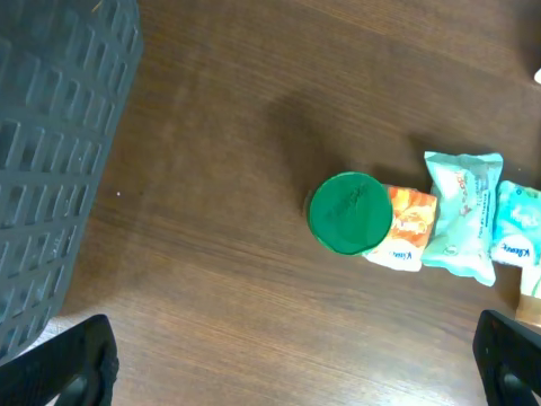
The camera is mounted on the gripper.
the point at (531, 243) or the point at (33, 187) nearer camera: the point at (33, 187)
depth to the point at (370, 365): 0.366 m
the point at (361, 288) observed depth: 0.366 m
camera range to the point at (298, 65): 0.367 m
range the point at (329, 29) to the point at (80, 253): 0.335 m
estimated depth of the point at (329, 29): 0.365 m
the point at (80, 253) distance from viewpoint: 0.378 m
